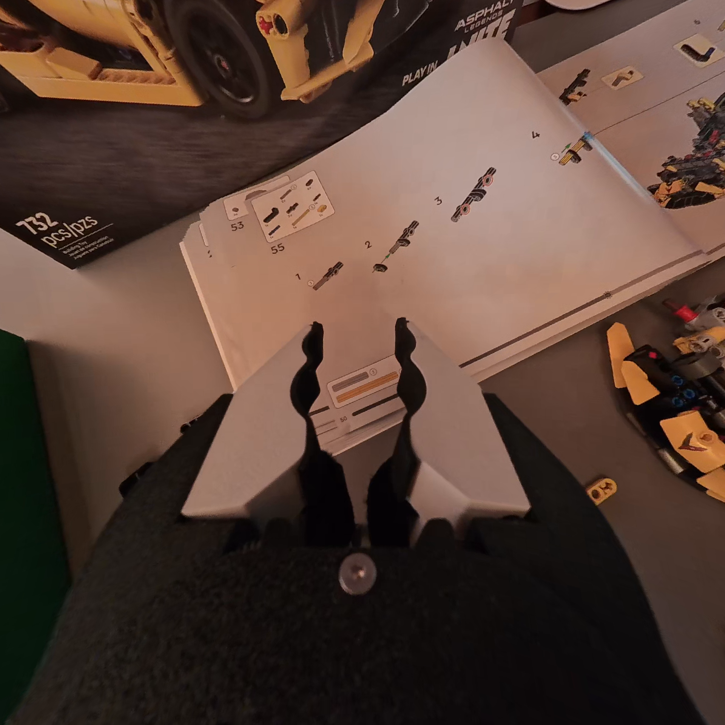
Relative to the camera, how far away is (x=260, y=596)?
0.154 feet

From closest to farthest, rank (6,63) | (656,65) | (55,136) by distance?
(6,63) < (55,136) < (656,65)

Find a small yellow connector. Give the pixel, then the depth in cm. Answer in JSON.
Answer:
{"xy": [601, 489], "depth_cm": 16.2}

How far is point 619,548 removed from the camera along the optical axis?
5.7 cm

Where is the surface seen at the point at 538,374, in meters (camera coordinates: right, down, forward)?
(0.106, 0.007, 0.184)

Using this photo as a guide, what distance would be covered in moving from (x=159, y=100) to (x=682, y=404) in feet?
1.05

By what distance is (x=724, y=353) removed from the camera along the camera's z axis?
0.16 meters

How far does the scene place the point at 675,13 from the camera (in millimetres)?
248

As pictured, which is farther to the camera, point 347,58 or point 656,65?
point 656,65

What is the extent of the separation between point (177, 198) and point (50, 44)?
0.281 feet

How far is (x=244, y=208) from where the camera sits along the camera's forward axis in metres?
0.23

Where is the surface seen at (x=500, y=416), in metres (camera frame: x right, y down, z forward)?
(0.039, 0.015, 0.087)

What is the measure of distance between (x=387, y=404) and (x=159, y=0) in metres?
0.23

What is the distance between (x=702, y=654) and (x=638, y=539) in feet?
0.17

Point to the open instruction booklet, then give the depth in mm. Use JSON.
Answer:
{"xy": [451, 196], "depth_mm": 200}

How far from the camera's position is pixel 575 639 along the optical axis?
43mm

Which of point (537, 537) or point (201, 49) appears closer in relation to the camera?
point (537, 537)

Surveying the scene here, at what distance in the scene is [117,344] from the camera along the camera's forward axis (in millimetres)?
210

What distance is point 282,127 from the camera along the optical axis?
8.35 inches
